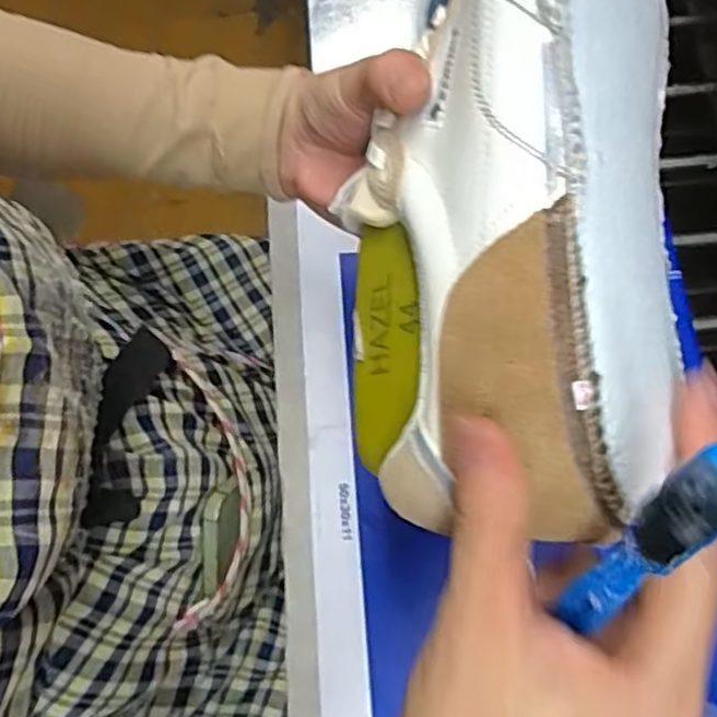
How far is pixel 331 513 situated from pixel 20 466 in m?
0.231

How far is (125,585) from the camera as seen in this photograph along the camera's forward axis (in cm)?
37.8

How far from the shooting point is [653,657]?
188 mm

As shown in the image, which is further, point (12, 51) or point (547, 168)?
point (12, 51)

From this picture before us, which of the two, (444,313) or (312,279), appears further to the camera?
(312,279)

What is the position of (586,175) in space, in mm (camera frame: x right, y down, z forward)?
(63, -51, 195)

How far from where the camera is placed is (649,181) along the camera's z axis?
23.3 cm

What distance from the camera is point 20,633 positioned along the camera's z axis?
23.5 centimetres

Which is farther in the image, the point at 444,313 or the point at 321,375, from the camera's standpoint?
the point at 321,375

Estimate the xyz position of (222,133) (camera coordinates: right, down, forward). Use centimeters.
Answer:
(-6.3, -10.6, 33.5)

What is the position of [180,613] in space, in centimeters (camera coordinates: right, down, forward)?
(-9.6, 13.6, 41.8)

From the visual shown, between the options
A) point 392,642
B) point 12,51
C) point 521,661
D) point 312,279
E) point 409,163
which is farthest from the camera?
point 312,279

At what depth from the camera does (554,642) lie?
0.644 ft

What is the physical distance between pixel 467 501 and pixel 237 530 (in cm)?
25.0

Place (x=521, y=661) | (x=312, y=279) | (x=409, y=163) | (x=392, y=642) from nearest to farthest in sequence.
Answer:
(x=521, y=661), (x=409, y=163), (x=392, y=642), (x=312, y=279)

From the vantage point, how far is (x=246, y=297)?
52.5cm

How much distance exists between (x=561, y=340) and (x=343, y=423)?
26.7 centimetres

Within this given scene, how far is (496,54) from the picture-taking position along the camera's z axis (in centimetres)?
21.1

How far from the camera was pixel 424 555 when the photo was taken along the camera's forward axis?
16.74 inches

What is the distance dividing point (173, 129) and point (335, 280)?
16.5cm

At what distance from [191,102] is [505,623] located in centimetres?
26.2

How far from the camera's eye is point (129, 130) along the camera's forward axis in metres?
0.341

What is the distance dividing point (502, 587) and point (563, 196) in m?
0.105
